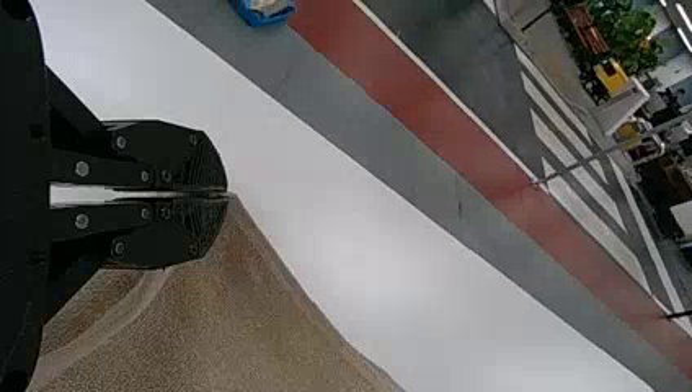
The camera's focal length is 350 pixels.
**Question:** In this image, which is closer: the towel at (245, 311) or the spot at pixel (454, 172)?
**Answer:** The towel at (245, 311)

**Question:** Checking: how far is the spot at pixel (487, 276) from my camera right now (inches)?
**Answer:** 18.4 inches

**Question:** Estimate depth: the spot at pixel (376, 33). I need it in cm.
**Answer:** 251.0 centimeters

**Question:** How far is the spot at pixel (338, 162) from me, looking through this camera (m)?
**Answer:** 0.379 meters

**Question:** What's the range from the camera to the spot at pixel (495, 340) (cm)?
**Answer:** 41.7 centimeters

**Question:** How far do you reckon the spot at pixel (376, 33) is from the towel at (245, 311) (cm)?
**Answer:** 259.0 centimeters

